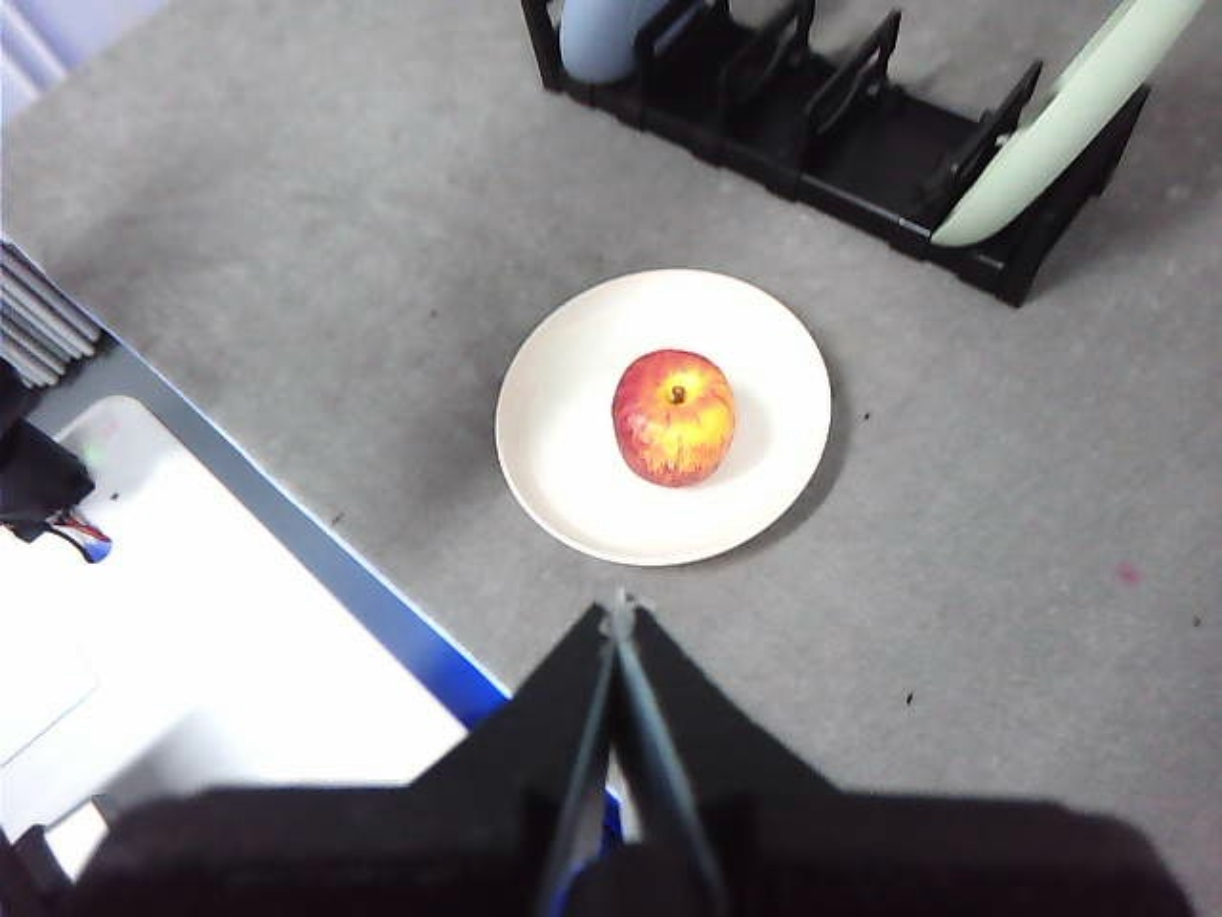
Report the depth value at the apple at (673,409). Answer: 45.7 centimetres
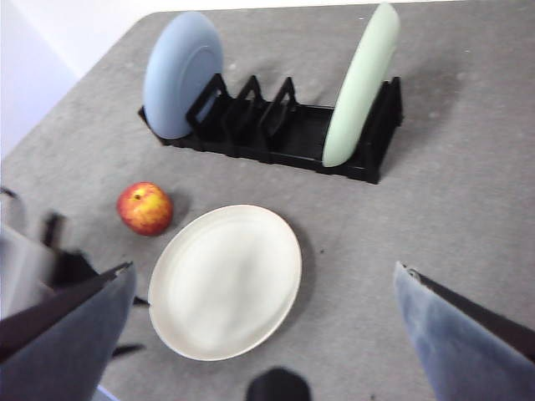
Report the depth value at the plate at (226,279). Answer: 48.3 centimetres
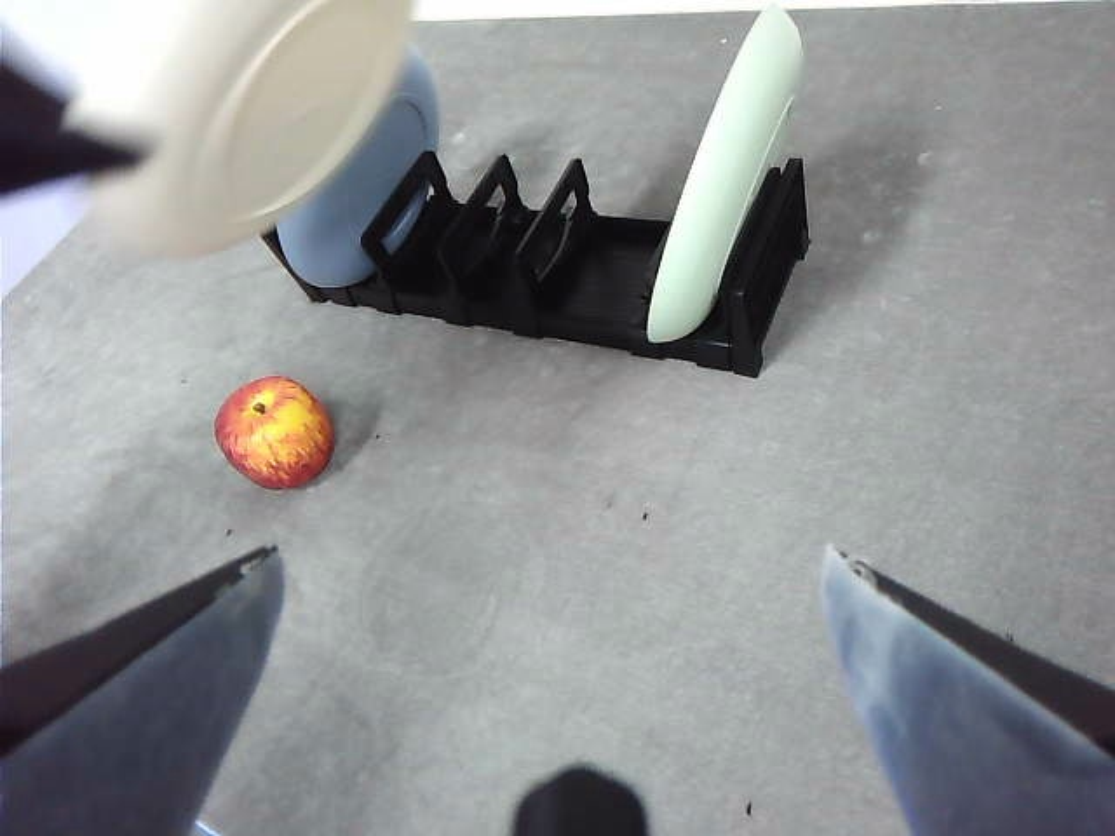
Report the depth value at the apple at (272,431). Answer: 51.5 centimetres
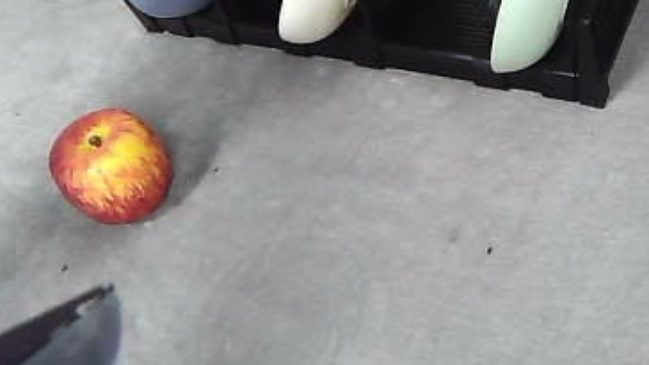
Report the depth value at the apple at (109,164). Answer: 51.4 centimetres
